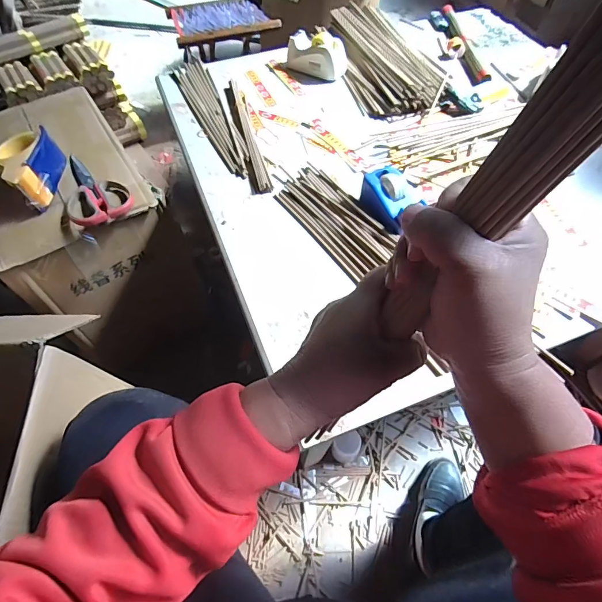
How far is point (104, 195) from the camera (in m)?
0.65
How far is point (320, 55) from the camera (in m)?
0.77
